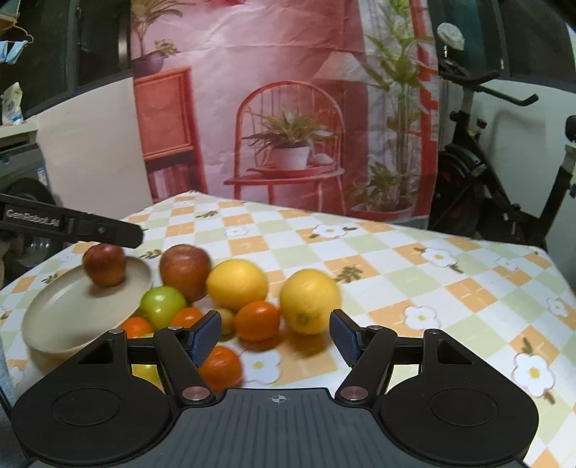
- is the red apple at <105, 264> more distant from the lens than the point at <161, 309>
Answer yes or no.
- Yes.
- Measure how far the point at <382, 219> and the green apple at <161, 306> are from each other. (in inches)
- Somewhere around 43.8 inches.
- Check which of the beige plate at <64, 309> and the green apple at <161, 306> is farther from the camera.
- The beige plate, it's more distant.
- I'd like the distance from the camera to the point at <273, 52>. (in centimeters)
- Approximately 75.1 centimeters.
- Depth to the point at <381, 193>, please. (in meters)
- Somewhere near 1.093 meters.
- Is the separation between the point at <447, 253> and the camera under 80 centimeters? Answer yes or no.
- Yes.
